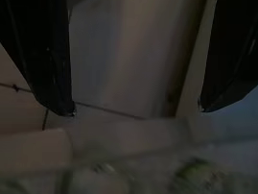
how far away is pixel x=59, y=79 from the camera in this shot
9.7 cm
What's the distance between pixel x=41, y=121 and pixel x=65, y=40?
54.1 cm
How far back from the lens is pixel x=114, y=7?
68.0 cm
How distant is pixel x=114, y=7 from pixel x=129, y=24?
4.2 cm
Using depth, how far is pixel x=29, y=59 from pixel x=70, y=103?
2.4 cm
